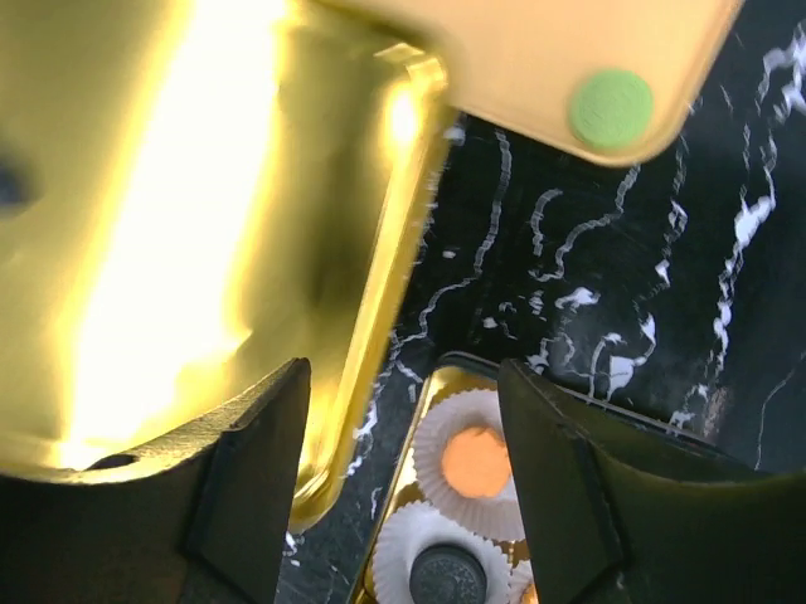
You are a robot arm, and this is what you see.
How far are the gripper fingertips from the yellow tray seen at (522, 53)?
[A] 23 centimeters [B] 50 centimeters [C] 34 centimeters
A

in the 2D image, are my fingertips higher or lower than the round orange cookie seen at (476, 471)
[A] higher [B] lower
A

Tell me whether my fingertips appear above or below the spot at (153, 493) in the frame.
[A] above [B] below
A

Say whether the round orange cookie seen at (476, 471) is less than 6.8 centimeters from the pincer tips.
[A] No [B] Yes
A

